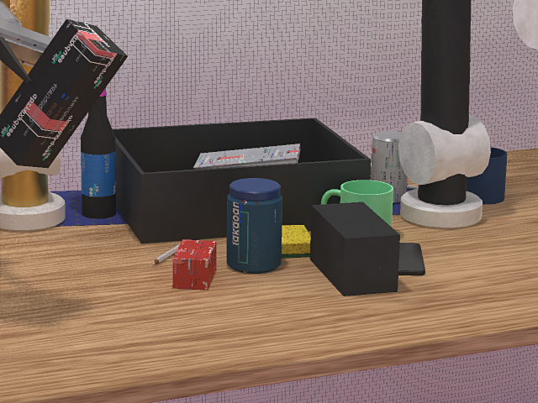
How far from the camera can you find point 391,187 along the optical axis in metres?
2.64

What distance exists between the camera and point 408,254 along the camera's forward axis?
8.413 ft

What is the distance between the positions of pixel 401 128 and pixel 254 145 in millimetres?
662

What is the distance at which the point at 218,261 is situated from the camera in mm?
2541

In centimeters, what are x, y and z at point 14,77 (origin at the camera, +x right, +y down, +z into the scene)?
(-41.4, -20.2, 257.3)

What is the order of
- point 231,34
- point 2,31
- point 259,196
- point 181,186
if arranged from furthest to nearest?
point 231,34, point 181,186, point 259,196, point 2,31

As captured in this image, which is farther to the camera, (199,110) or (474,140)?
(199,110)

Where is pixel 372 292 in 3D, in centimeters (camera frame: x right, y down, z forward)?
(15.8, 13.9, 240.9)

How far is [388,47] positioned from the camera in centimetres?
344.5

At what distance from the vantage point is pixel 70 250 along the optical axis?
2579mm

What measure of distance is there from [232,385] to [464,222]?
29.30 inches

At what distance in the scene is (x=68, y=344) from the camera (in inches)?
86.40

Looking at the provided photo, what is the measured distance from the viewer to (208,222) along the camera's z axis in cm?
263.9

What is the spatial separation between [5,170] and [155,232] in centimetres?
27.6

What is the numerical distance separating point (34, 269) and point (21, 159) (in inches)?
11.91

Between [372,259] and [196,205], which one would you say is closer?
[372,259]

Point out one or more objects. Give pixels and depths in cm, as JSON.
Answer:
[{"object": "sponge", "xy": [295, 242], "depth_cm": 255.9}]

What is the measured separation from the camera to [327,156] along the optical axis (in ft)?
9.49
